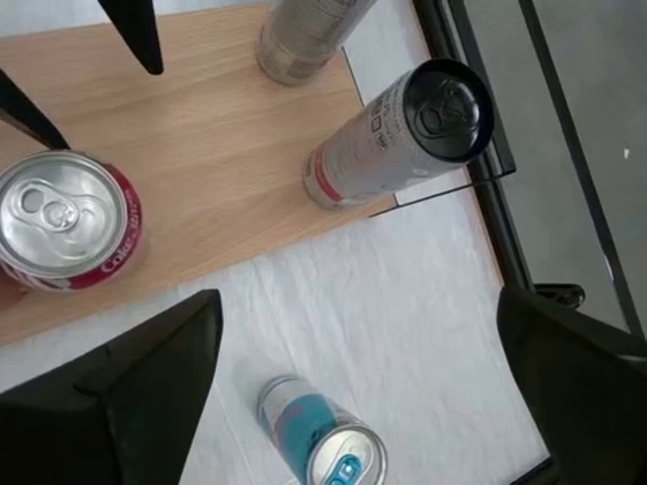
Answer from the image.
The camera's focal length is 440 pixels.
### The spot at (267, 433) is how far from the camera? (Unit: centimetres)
The spot at (267, 433) is at a depth of 34.7 cm.

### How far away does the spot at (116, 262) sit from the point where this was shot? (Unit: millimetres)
The estimated depth of the spot at (116, 262) from the camera is 197 mm.

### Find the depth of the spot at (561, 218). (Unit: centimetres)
The estimated depth of the spot at (561, 218) from the camera is 164.3 cm.

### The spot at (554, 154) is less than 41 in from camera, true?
no

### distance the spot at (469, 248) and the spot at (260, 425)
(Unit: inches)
As the crow flies, the spot at (469, 248) to the spot at (260, 425) is 10.7 in.

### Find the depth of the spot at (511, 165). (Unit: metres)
The spot at (511, 165) appears at a camera distance of 0.478 m.

